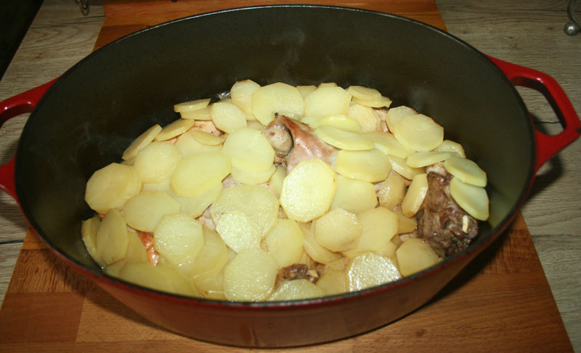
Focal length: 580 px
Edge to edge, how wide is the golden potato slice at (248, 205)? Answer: 1.8 inches.
